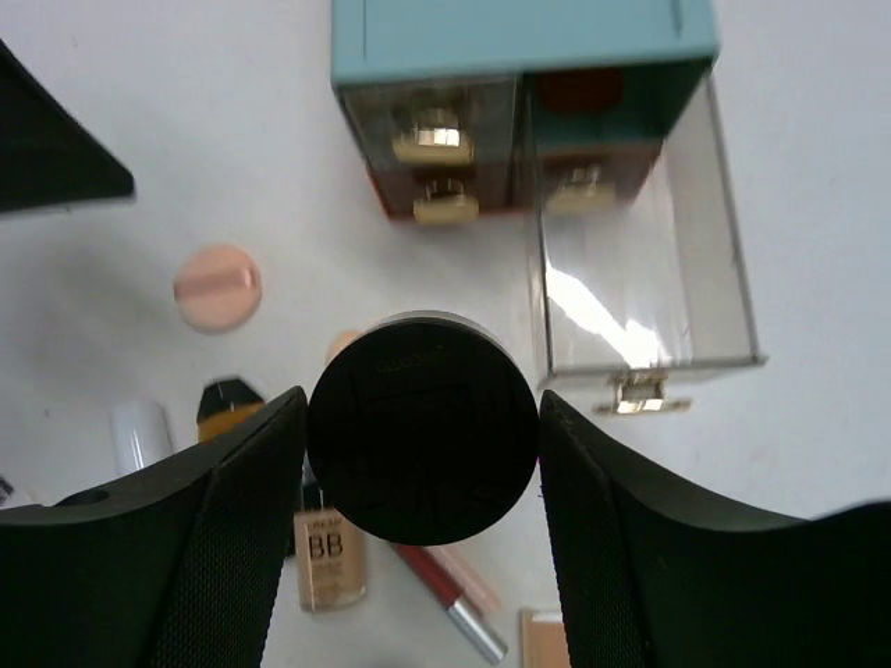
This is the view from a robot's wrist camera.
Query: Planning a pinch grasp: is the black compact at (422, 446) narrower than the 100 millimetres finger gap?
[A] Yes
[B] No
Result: A
